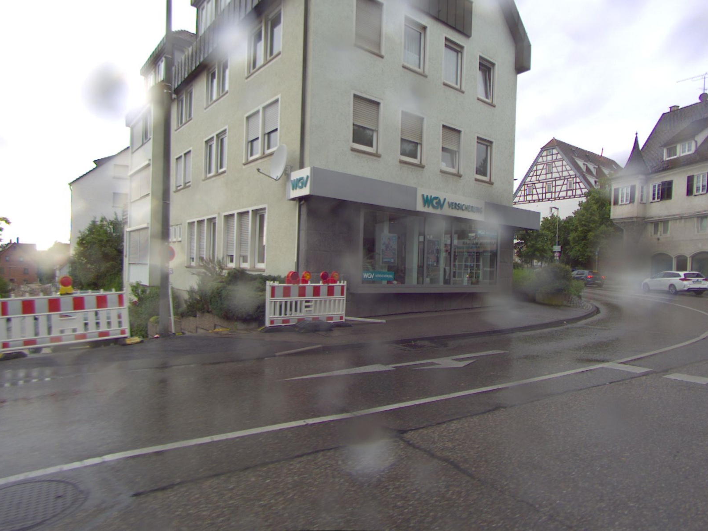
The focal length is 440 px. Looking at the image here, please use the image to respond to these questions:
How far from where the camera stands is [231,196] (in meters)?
14.9

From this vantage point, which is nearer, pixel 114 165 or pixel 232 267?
pixel 232 267

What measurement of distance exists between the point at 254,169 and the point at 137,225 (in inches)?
458

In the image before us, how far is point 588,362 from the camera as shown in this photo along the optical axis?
7561mm

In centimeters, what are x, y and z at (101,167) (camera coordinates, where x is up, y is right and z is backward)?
(929, -2483, -4169)

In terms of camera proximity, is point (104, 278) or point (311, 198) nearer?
point (311, 198)

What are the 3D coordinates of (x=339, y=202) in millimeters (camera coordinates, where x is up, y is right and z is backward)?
(1652, -404, -11833)

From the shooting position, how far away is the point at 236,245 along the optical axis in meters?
14.7

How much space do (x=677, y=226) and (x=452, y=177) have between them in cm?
2992

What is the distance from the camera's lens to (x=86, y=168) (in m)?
41.0

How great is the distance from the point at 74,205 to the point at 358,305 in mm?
39841

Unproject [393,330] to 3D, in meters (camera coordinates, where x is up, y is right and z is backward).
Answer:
(-1.48, 0.93, -10.41)

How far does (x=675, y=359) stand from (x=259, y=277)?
913 centimetres

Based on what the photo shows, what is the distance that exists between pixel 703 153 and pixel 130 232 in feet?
129

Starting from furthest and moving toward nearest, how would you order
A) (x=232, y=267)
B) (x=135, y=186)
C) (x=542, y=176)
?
(x=542, y=176)
(x=135, y=186)
(x=232, y=267)

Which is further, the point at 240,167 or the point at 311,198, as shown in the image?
the point at 240,167

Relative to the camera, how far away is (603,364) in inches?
293

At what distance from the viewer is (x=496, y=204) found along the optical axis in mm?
15769

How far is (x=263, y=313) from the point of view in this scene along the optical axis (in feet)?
33.4

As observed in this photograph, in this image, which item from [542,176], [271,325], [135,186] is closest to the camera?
[271,325]

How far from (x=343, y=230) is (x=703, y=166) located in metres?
34.7

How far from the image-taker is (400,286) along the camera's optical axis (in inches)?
510

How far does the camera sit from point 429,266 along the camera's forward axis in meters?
14.9
